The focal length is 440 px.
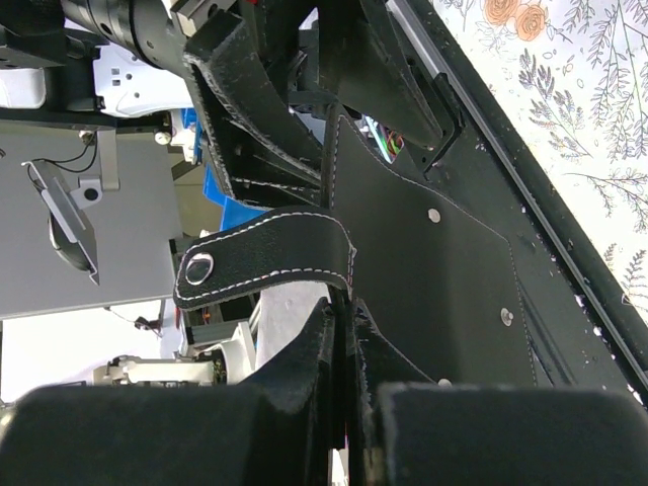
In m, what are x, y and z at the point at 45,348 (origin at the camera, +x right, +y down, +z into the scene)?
(-1.923, 0.731, 3.080)

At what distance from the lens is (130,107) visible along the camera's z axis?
1.406 feet

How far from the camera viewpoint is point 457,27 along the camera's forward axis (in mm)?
425

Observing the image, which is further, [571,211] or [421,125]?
[571,211]

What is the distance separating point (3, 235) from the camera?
2.24 meters

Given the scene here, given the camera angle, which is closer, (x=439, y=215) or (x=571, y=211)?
(x=439, y=215)

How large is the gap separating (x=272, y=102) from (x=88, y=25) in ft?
0.36

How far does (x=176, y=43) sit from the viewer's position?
17.8 cm

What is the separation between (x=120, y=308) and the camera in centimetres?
326.5

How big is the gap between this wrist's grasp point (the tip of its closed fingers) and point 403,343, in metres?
0.03

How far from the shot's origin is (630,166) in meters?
0.29

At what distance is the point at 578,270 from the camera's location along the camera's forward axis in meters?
0.34

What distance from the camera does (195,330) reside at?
2120mm

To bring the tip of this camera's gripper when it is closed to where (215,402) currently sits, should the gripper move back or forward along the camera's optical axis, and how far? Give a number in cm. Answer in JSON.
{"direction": "back", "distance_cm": 11.6}

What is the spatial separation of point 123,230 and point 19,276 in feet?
1.69

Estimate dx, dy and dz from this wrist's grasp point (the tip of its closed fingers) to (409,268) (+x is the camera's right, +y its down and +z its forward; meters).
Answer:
(0.027, -0.010, 0.020)

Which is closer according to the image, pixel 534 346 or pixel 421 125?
pixel 421 125

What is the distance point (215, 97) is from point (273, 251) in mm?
73

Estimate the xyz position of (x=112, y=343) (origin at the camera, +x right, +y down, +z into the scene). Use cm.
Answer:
(-152.4, 72.9, 321.6)

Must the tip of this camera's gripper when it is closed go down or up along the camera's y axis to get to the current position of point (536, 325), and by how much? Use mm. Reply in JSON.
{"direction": "down", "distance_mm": 51}

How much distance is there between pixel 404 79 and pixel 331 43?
0.04m

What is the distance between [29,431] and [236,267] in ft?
0.28

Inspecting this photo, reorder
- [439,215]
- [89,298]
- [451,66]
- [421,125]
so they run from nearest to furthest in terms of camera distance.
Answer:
[439,215] → [421,125] → [451,66] → [89,298]

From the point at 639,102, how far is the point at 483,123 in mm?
139

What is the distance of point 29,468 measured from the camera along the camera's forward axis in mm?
31

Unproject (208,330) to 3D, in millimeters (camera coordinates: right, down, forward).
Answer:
(-567, 430, 2172)

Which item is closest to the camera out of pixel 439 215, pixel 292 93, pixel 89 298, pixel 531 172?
pixel 439 215
